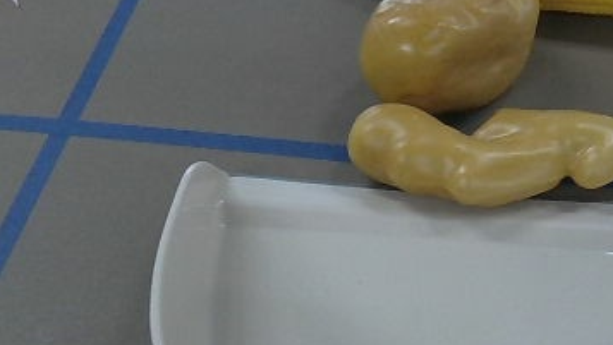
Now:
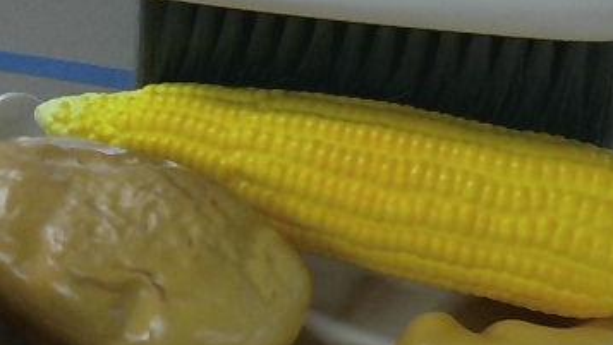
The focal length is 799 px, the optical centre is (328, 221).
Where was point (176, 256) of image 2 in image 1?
moved
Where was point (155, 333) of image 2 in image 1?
moved
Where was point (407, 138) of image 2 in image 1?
moved
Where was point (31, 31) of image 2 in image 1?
[192, 111]
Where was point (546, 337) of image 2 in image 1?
moved
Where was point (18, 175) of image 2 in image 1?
moved
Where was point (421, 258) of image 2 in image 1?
moved
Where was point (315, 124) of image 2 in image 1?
moved
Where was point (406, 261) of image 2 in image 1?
moved
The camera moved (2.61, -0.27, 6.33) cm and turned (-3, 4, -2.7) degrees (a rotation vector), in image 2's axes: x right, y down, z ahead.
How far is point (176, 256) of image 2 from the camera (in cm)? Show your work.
Same point in image 1: it moved, so can't triangulate
Estimated depth ≈ 18.0 cm
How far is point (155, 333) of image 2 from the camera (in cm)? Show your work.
Same point in image 1: it moved, so can't triangulate
Estimated depth ≈ 17.6 cm
